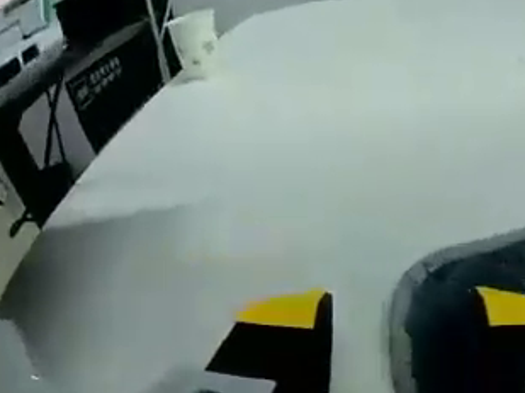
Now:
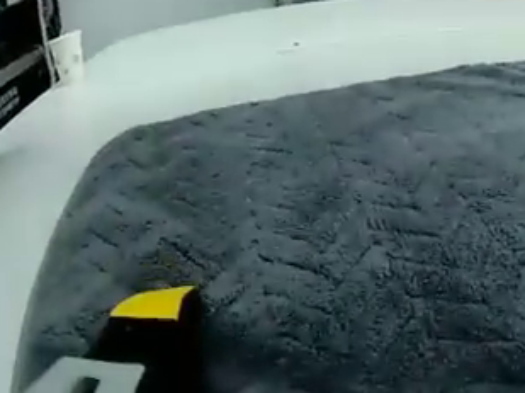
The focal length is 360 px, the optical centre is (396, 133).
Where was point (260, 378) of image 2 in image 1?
on the gripper
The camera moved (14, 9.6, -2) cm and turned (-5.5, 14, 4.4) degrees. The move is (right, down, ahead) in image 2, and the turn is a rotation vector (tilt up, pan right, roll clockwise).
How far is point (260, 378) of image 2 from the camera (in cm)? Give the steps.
Match in image 1: it moves with the camera, so can't triangulate
Depth by eye ~ 8.3 cm
